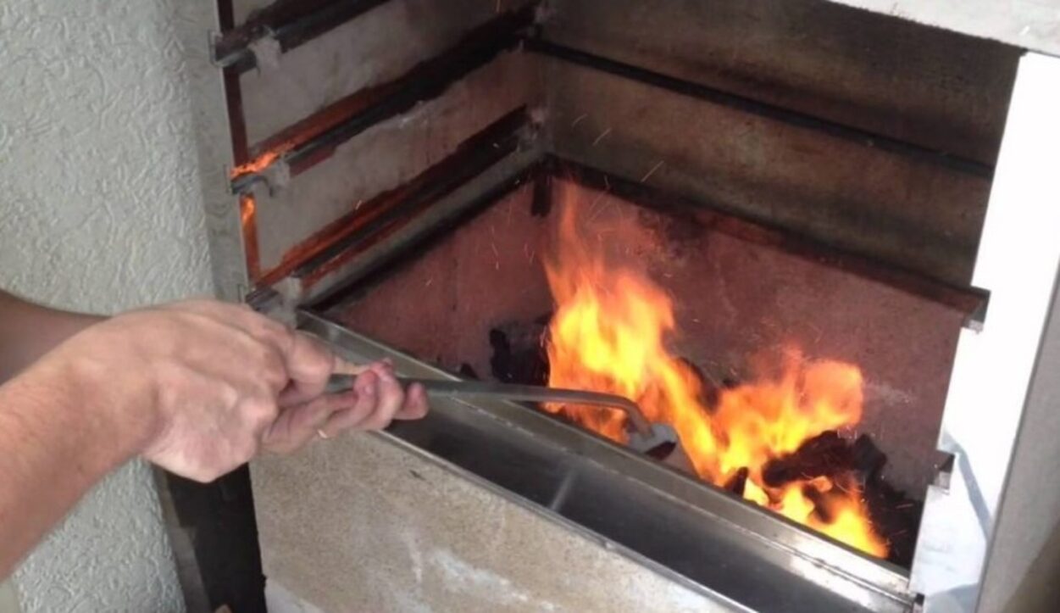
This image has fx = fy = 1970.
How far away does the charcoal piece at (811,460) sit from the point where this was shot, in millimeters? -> Somewhere near 1671 millimeters.
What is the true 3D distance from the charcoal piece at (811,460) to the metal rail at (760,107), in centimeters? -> roughly 30.9 centimeters
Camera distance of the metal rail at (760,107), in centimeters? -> 171.5 centimeters.
